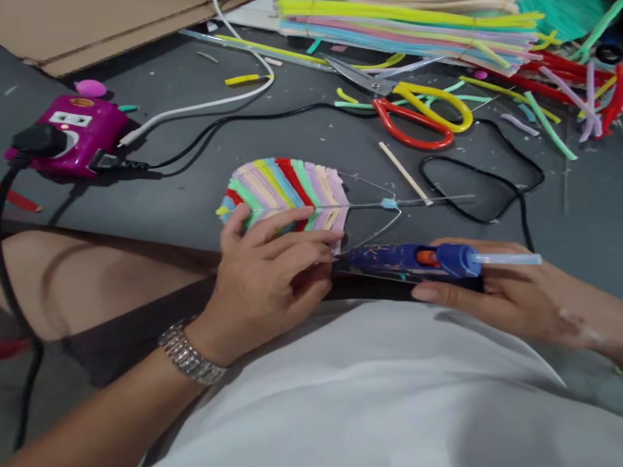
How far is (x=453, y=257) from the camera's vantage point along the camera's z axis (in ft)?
0.588

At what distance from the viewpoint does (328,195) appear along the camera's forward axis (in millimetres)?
294

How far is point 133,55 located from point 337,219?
0.356m

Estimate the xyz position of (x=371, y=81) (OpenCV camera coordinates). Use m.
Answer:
(0.070, -0.238, 0.323)

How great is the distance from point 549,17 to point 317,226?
46.9cm

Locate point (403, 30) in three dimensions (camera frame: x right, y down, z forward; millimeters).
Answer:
(106, -309, 299)

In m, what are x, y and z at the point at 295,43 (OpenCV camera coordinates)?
(-0.022, -0.322, 0.348)

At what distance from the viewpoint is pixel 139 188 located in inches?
12.16

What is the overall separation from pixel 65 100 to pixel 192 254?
0.232 metres

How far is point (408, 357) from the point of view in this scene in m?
0.234

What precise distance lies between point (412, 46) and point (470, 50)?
6.8 centimetres

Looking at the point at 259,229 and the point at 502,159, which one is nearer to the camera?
the point at 259,229

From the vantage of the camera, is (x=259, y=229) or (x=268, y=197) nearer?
(x=259, y=229)

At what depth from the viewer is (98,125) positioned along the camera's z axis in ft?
0.949

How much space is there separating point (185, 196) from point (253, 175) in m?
0.072

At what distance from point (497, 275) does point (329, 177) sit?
184 mm

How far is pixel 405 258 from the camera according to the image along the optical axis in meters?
0.203

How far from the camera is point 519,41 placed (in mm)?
287

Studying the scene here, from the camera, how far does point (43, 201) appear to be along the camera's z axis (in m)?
0.302

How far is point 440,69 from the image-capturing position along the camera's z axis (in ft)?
1.090
